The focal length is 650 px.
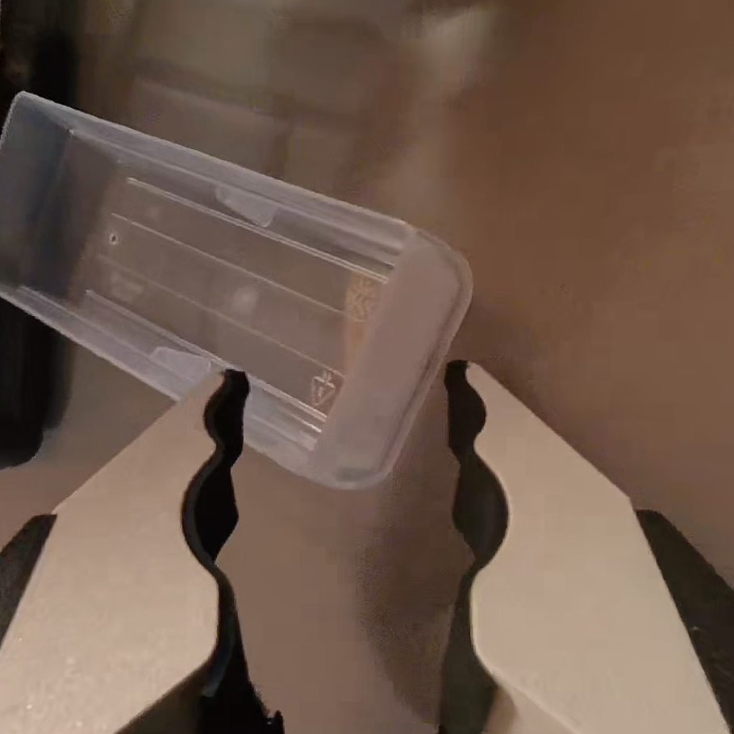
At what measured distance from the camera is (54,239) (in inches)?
8.14

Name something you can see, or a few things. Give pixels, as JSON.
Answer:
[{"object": "clear drawer", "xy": [214, 293]}]

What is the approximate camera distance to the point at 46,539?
85 millimetres

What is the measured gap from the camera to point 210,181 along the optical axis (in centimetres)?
18.8

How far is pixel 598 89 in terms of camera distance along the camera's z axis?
0.535 feet

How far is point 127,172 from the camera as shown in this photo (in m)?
0.200

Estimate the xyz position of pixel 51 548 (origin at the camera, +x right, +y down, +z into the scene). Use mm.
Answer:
(-43, 25, 83)

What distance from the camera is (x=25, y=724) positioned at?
0.198ft

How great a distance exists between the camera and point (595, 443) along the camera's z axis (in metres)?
0.148

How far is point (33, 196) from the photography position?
0.679 feet
